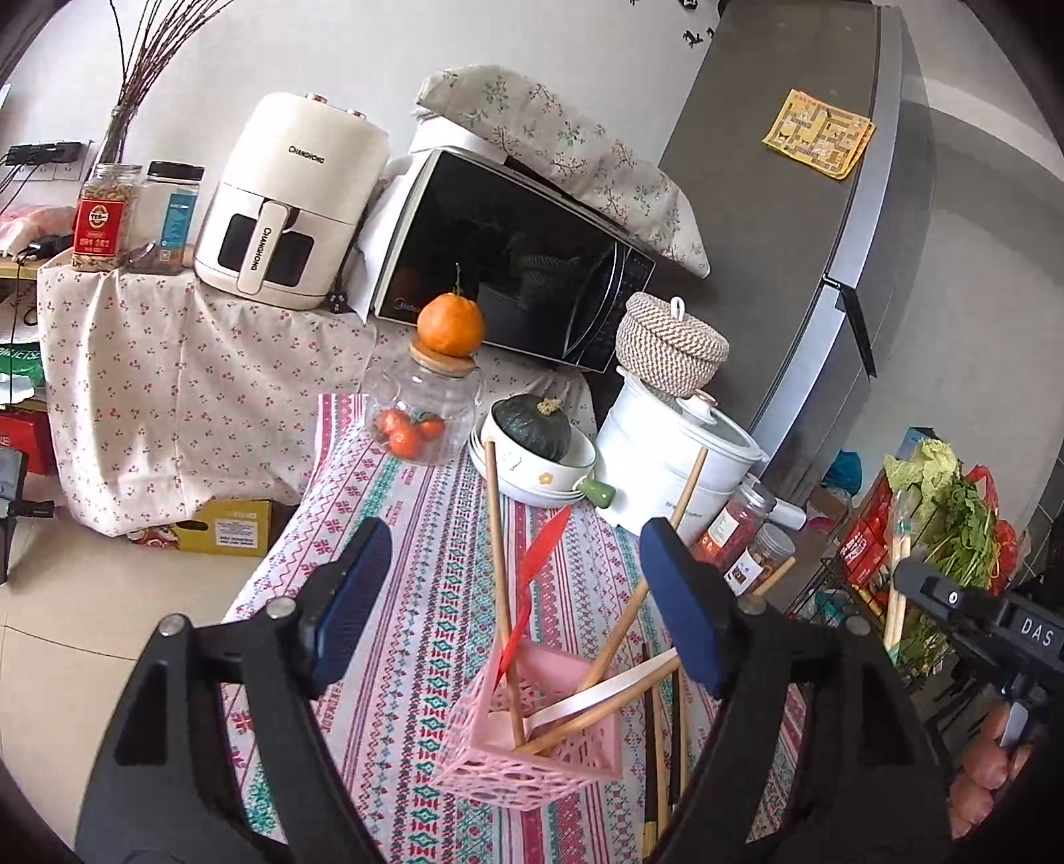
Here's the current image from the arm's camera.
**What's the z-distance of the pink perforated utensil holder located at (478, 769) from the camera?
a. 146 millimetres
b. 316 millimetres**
a

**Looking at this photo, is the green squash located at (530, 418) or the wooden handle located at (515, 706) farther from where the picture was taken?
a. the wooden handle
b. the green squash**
b

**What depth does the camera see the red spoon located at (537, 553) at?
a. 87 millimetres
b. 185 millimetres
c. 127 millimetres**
b

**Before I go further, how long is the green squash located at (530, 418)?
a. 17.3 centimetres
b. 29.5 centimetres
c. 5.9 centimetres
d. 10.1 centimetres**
d

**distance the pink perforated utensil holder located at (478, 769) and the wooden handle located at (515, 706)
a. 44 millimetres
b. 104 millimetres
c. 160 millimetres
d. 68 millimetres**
a

